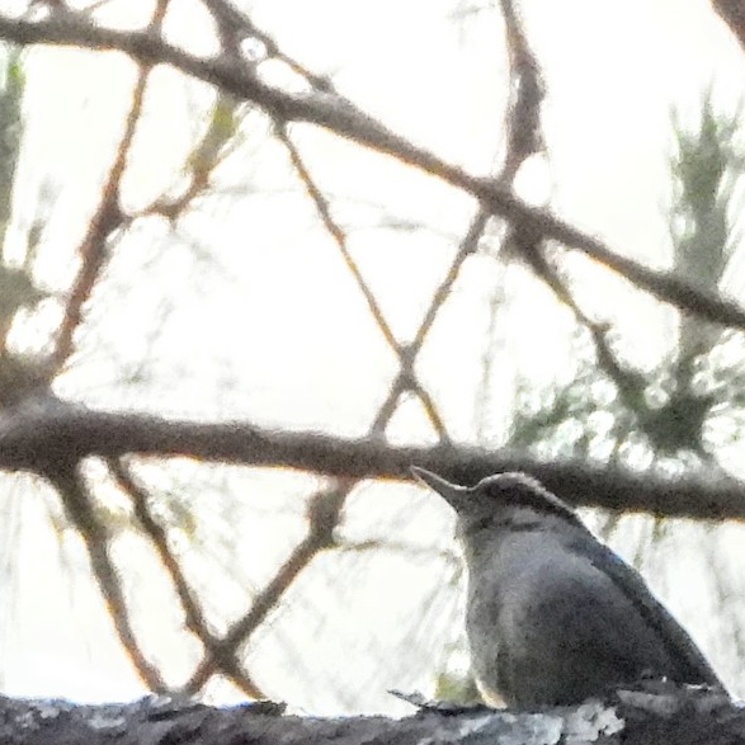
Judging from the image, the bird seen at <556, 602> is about 12.0 centimetres long.
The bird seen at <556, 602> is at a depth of 78.9 centimetres.
